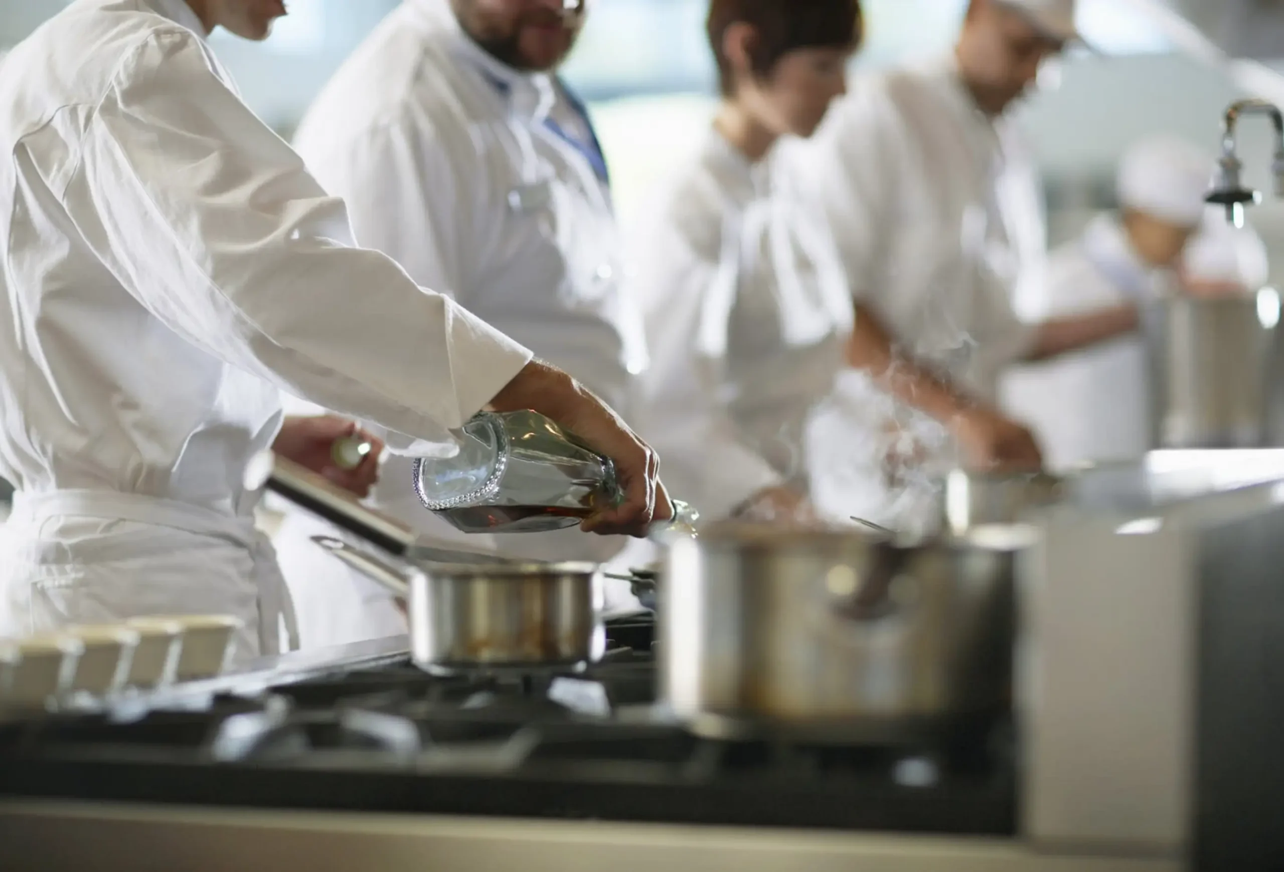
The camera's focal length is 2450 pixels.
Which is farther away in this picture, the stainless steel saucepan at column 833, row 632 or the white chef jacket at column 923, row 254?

It's the white chef jacket.

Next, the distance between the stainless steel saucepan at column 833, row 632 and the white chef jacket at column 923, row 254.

It comes to 2.75 m.

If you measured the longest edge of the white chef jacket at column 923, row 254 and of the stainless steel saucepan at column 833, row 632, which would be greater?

The white chef jacket.

